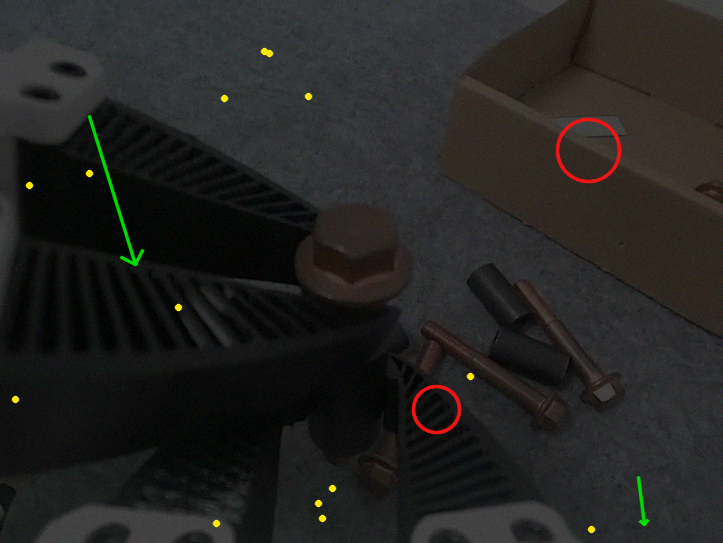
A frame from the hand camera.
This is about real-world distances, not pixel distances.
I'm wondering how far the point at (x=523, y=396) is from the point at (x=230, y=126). 9.9 inches.
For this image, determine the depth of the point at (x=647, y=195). 9.4 inches.
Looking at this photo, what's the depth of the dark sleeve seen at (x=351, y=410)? 4.5 inches.
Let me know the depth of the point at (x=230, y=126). 13.5 inches.
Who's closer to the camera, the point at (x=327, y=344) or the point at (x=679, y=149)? The point at (x=327, y=344).
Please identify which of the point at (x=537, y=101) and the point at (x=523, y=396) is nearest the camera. The point at (x=523, y=396).
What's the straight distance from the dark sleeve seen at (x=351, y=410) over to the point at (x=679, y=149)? 13.5 inches.
